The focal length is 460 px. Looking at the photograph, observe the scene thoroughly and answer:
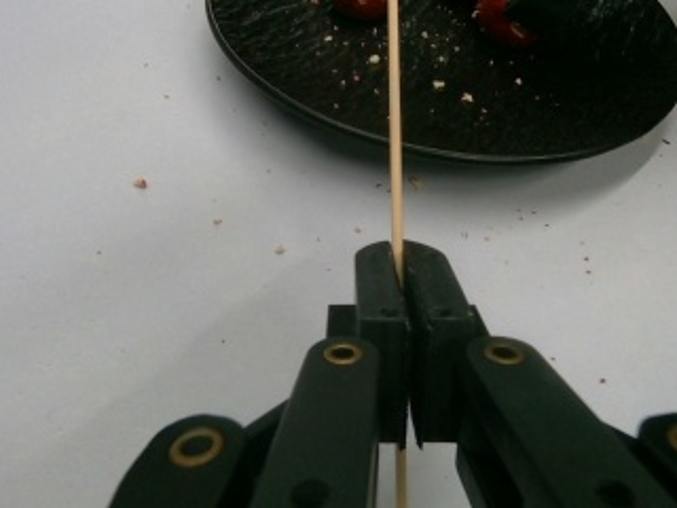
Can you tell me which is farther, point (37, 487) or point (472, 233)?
point (472, 233)

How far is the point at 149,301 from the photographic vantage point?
0.14 meters

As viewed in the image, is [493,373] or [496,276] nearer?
[493,373]

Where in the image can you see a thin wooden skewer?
[392,128]

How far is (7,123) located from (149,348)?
0.371 feet

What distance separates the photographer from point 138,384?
0.401 feet

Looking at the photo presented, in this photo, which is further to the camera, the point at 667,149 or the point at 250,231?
the point at 667,149

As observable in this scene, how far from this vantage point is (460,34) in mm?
210

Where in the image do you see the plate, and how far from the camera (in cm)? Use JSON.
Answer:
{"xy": [536, 96], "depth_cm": 18.5}

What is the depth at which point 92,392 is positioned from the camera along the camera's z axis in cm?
12.0

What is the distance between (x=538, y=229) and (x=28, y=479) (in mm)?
165

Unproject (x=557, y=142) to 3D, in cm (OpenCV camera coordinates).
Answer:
(7.6, -3.8, 15.6)

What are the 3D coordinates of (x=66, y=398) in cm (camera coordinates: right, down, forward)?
(-7.0, 3.8, 11.9)

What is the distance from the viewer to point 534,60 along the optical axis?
0.20 meters

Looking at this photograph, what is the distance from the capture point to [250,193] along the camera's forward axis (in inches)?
6.34

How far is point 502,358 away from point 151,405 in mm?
93

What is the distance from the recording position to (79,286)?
13.7 centimetres

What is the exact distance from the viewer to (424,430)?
7.5 cm
